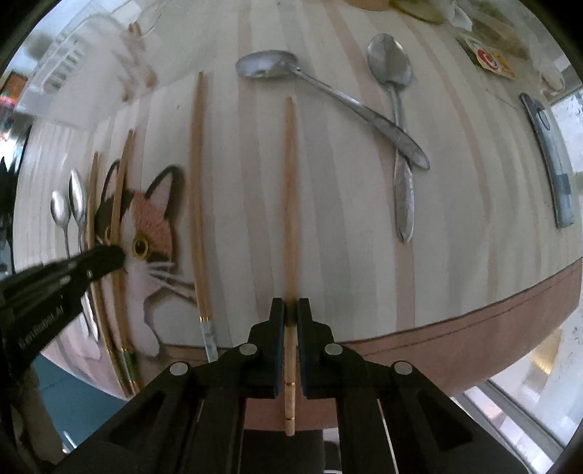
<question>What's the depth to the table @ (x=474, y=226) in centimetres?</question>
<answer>Roughly 12.5 centimetres from the viewpoint.</answer>
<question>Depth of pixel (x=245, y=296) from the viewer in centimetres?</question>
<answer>It's about 13.6 centimetres away.</answer>
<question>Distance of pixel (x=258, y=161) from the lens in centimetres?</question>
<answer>About 13.4 centimetres.</answer>
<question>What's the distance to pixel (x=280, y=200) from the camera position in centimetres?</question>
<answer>Its depth is about 13.4 centimetres.</answer>
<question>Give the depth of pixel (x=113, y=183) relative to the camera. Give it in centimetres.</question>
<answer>14.8 centimetres.</answer>
